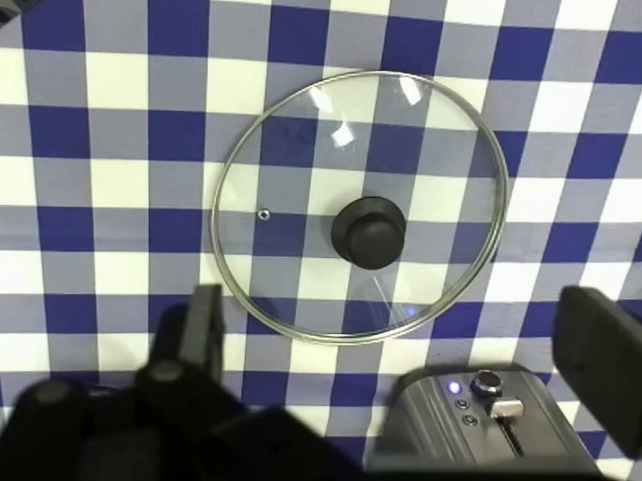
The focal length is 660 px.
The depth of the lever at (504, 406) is 0.61 metres.
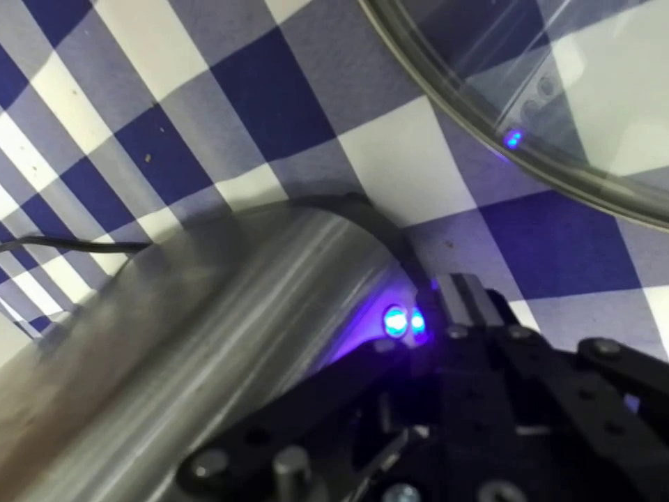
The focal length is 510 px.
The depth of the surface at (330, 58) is 0.18 metres.
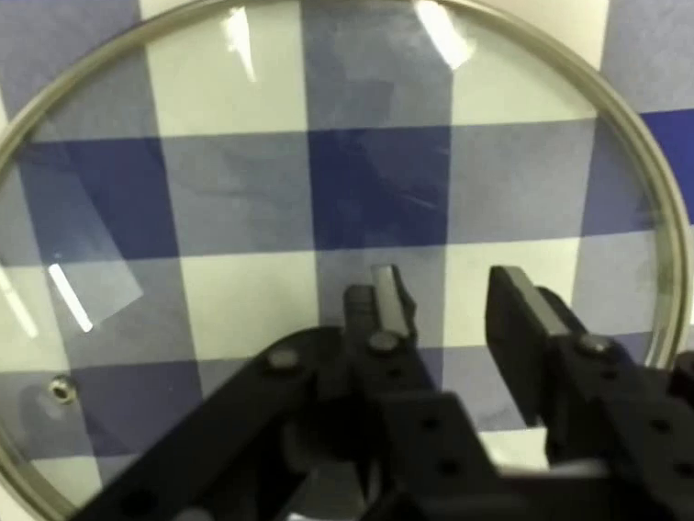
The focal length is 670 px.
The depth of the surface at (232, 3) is 0.18 metres.
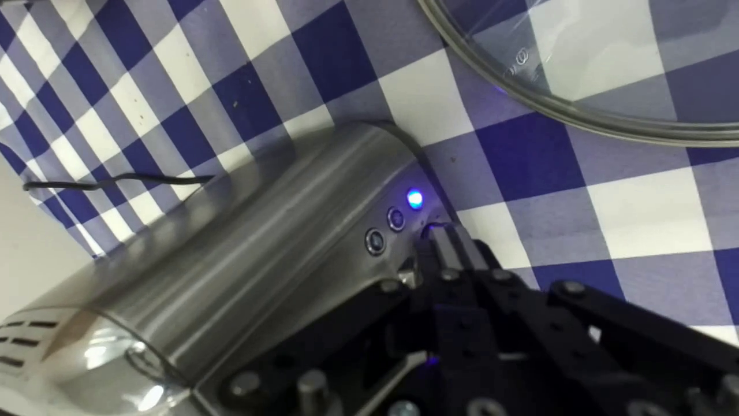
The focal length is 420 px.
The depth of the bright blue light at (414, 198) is 0.21 metres.
